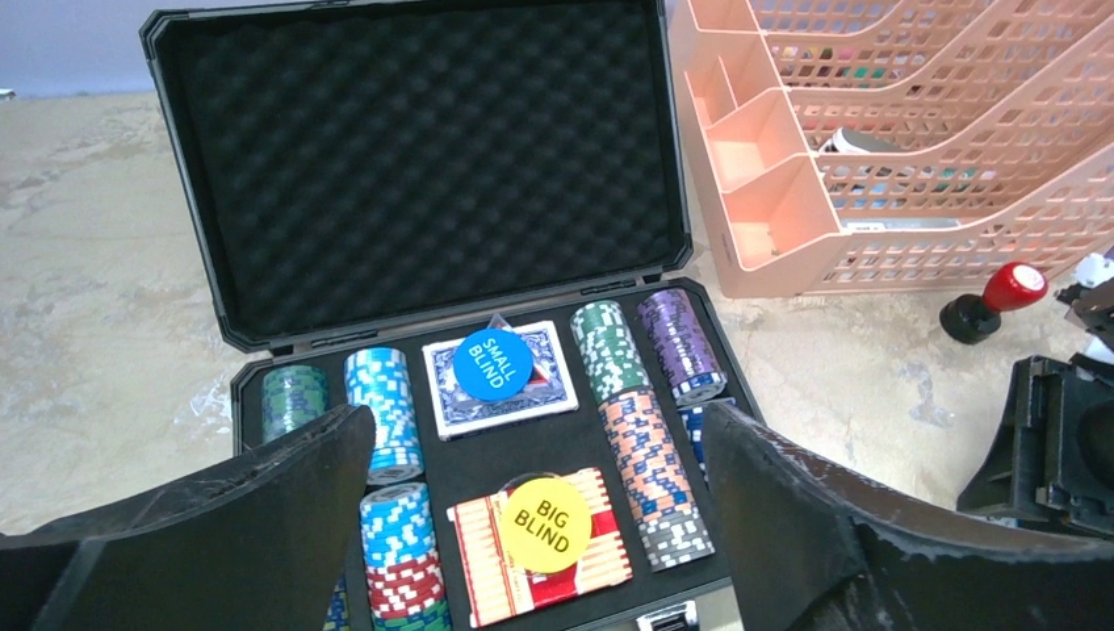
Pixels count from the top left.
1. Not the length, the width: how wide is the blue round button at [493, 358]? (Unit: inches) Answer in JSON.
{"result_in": 1.9}
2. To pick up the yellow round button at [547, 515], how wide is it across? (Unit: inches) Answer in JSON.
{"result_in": 1.9}
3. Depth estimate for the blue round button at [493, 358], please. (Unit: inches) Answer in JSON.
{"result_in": 14.0}
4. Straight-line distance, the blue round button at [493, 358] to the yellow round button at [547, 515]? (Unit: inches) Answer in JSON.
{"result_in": 4.0}
